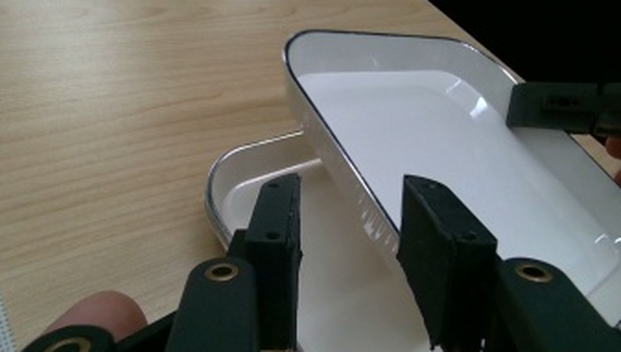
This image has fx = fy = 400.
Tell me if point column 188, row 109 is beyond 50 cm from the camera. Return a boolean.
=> False
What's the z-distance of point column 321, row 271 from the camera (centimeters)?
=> Around 18.0 cm.
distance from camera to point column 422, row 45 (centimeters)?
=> 23.6 cm.
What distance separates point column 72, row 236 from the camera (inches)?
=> It's 6.2 in away.
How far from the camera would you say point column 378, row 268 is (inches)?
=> Its depth is about 7.6 in.
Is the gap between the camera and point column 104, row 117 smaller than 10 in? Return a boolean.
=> True
